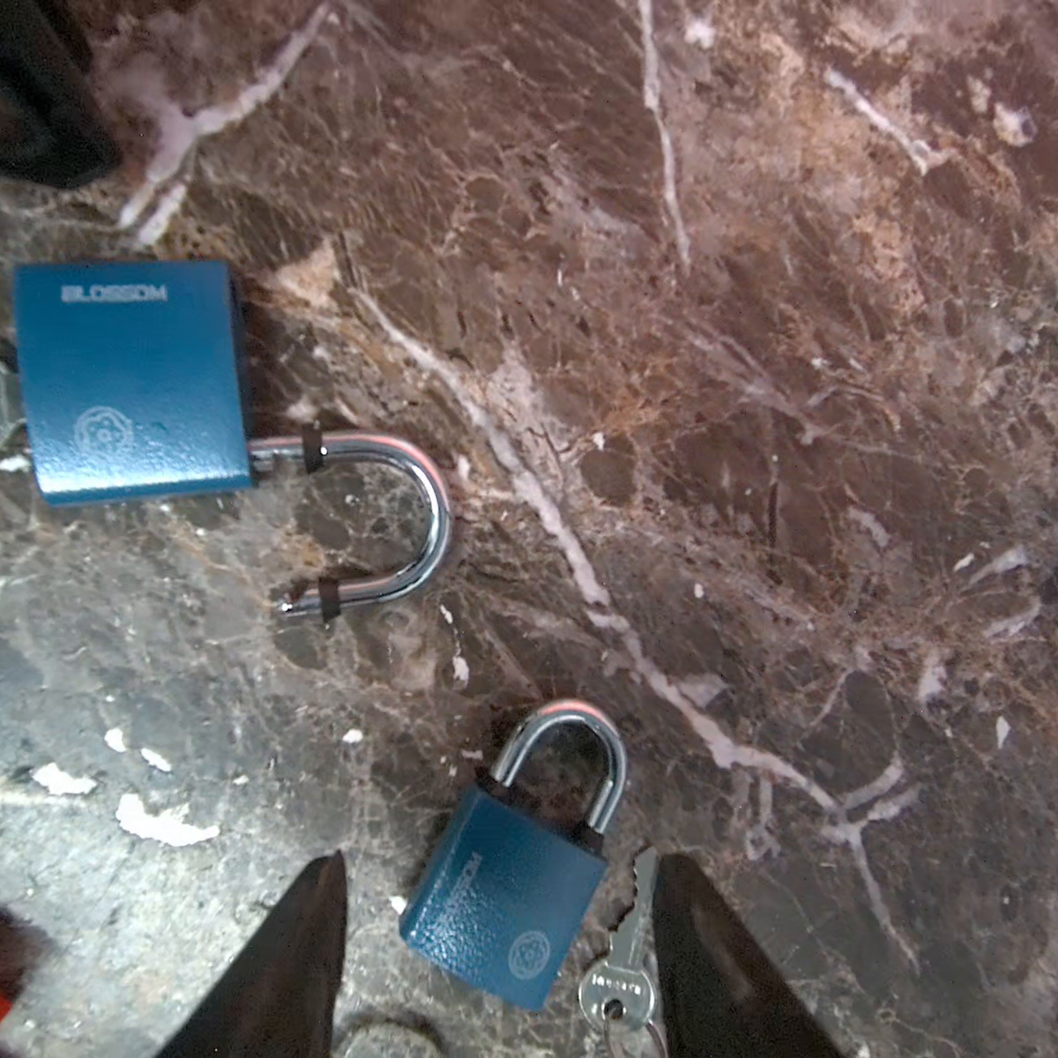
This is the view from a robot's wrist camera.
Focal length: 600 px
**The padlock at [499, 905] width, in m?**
0.037m

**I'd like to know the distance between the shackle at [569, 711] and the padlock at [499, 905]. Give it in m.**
0.042m

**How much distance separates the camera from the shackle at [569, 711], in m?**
0.142m

